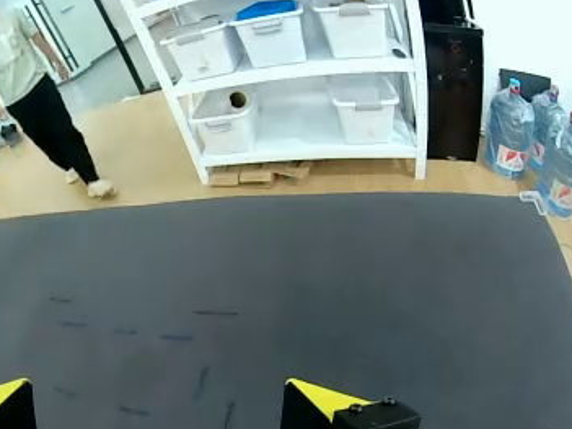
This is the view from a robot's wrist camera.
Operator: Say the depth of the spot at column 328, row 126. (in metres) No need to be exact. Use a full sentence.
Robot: The spot at column 328, row 126 sits 1.65 metres from the camera.
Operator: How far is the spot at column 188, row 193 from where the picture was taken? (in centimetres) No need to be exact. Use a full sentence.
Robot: The spot at column 188, row 193 is at a depth of 174 centimetres.
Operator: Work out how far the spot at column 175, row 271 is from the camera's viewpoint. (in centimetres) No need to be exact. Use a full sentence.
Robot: The z-distance from the camera to the spot at column 175, row 271 is 38 centimetres.
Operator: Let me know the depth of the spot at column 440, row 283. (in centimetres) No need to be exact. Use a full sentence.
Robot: The camera sees the spot at column 440, row 283 at a depth of 32 centimetres.
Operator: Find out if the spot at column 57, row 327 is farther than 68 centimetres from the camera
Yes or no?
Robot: No.
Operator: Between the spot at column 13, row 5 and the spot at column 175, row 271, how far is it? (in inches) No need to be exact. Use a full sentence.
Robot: The direct distance between the spot at column 175, row 271 and the spot at column 13, row 5 works out to 156 inches.
